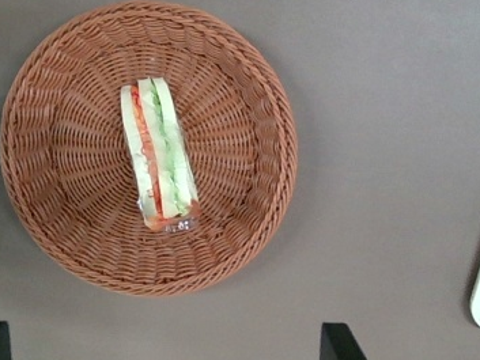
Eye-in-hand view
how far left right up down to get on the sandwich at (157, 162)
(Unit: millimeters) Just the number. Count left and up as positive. (32, 1)
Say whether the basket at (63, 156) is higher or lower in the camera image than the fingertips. higher
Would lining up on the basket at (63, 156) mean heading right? no
